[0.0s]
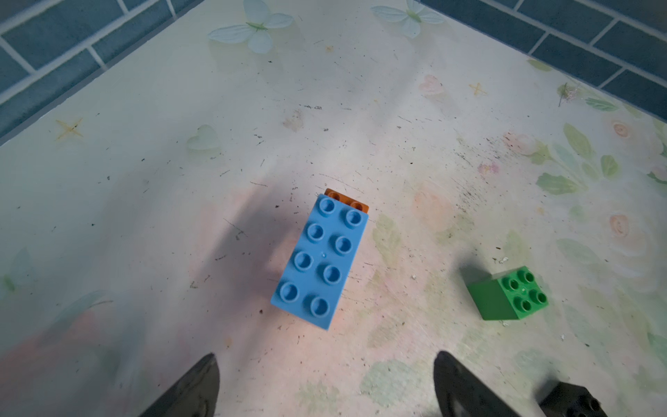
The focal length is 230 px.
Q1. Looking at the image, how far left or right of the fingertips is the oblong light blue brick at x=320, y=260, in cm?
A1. left: 0.3 centimetres

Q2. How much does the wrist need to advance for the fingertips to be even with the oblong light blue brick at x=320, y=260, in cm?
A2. 3.7 centimetres

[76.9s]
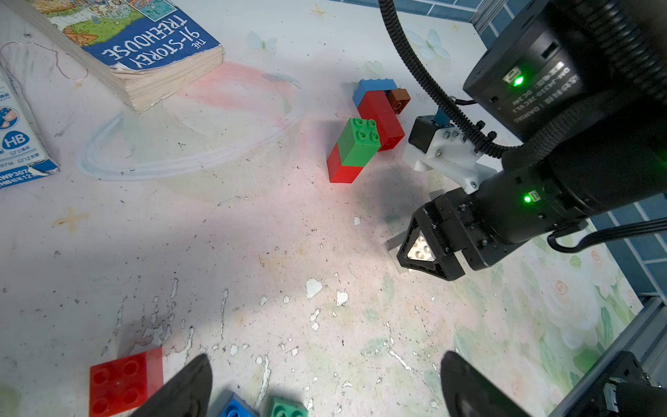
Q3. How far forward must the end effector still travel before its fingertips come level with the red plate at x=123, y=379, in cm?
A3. 3.5 centimetres

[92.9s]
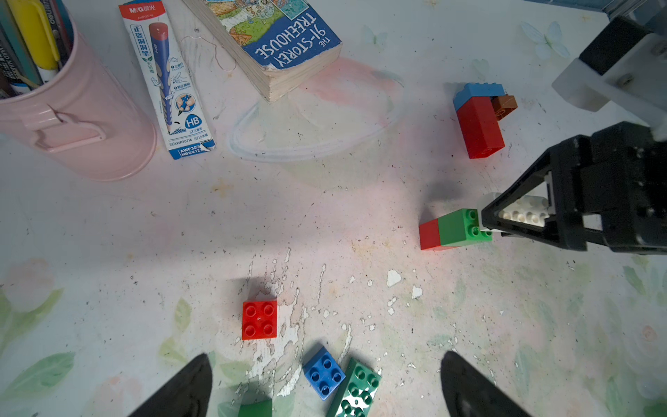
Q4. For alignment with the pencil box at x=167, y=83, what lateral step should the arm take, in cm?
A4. left: 18.1 centimetres

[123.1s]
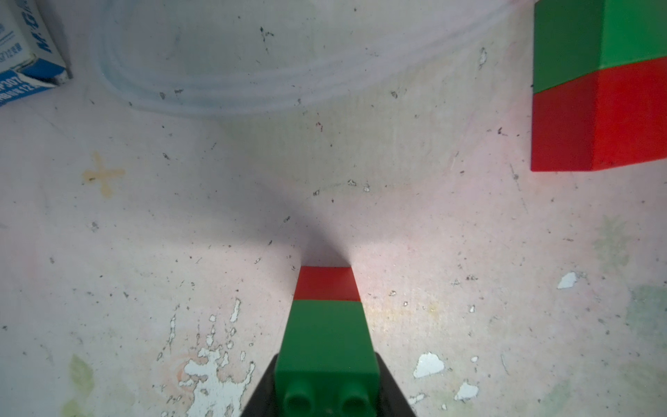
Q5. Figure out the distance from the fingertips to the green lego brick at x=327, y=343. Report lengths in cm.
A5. 2.2 centimetres

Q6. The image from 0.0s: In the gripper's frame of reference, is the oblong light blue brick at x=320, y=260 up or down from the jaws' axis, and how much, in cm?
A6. up: 1.7 centimetres

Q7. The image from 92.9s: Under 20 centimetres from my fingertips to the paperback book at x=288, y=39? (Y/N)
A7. N

